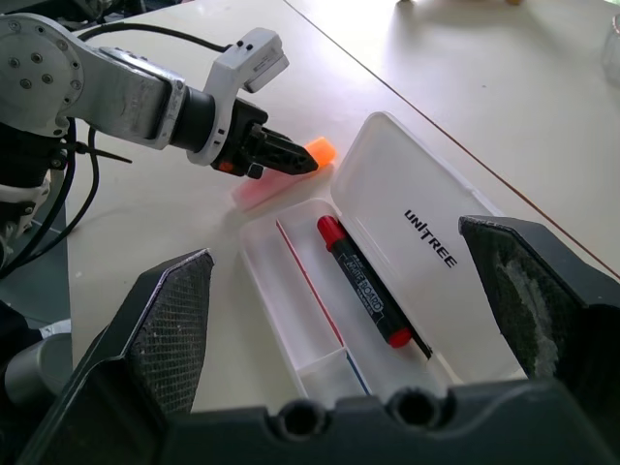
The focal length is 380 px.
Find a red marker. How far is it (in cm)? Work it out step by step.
Pixel: (380, 304)
Edges: (359, 298), (381, 283)
Apparent span = √((381 - 359)² + (298 - 283)²) = 27 px
True span ≈ 2.0 cm
Depth = focal length × true span / apparent span = 380 × 2.0 / 27 = 28.1 cm
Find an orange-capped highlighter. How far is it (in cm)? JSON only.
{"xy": [253, 193], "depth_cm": 36.4}
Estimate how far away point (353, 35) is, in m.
0.564
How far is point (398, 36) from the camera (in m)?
0.559
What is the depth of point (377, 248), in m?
0.295
